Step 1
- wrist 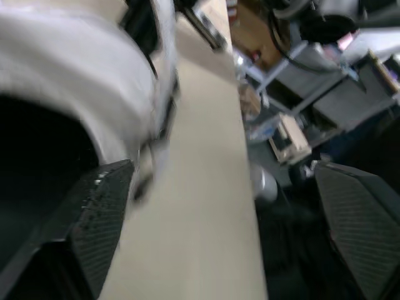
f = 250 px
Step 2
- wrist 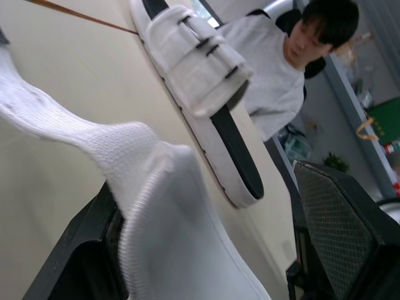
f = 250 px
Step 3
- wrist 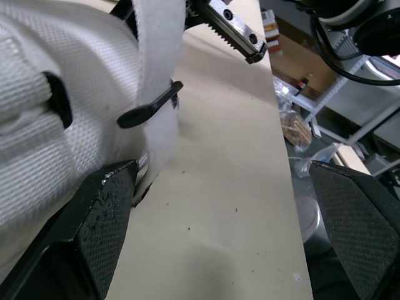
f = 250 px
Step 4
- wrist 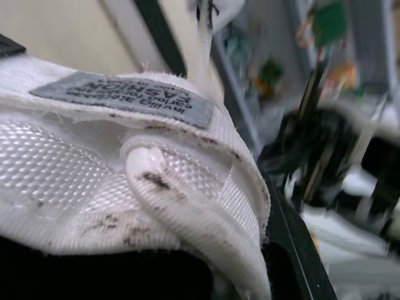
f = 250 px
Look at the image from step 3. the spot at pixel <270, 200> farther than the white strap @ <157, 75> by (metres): 0.084
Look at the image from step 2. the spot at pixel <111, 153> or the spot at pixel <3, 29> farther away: spot at pixel <3, 29>
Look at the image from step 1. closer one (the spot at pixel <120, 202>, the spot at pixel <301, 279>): spot at pixel <120, 202>
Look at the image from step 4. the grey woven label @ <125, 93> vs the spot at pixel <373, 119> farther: spot at pixel <373, 119>
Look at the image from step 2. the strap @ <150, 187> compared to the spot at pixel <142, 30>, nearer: strap @ <150, 187>
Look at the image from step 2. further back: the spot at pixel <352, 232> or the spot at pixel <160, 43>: spot at pixel <160, 43>
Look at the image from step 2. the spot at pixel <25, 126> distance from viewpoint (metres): 0.075
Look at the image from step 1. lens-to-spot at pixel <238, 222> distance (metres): 0.212
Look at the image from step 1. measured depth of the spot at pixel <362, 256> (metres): 0.071
